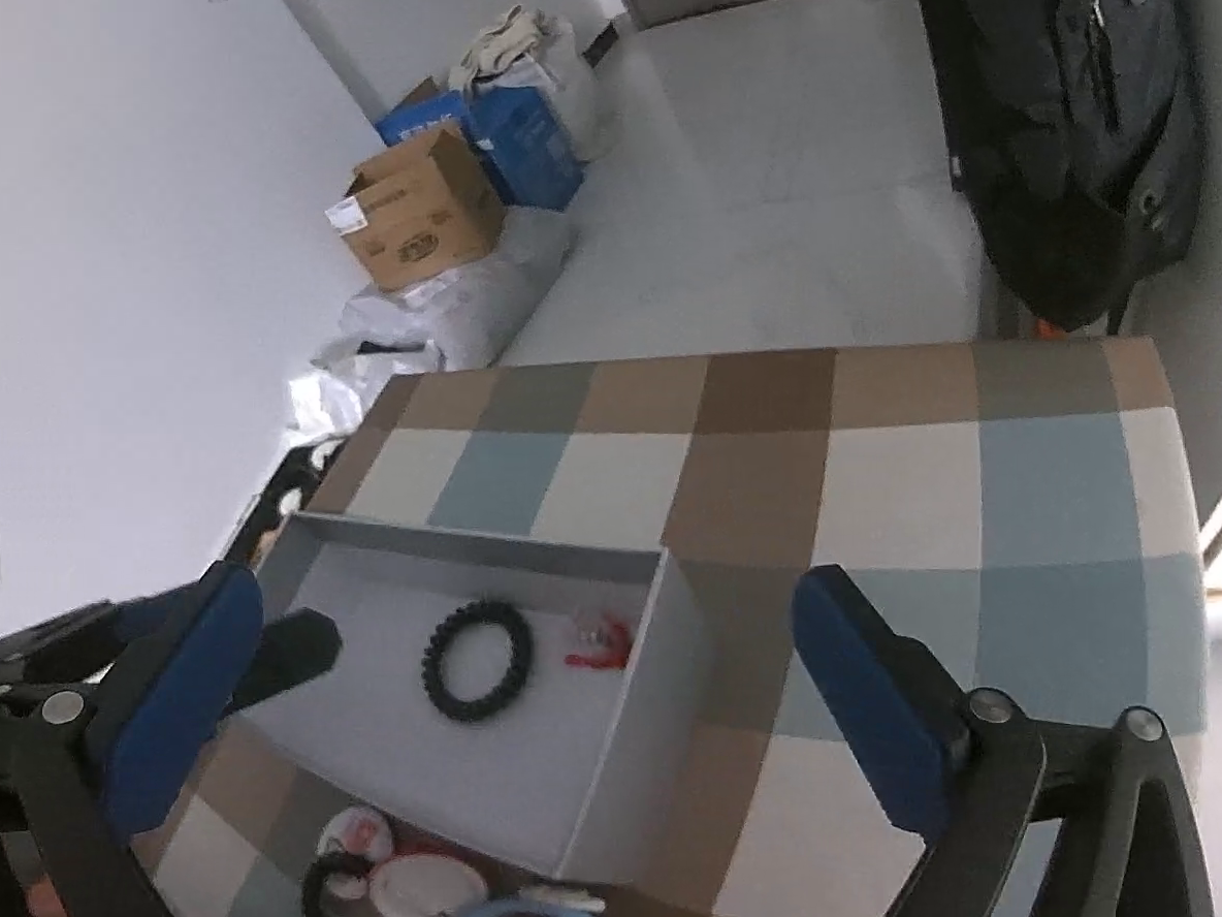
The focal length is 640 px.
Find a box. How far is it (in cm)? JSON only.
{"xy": [418, 213], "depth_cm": 111.7}
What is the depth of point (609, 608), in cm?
21.0
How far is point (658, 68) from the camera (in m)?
1.835
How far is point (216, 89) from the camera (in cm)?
100.1
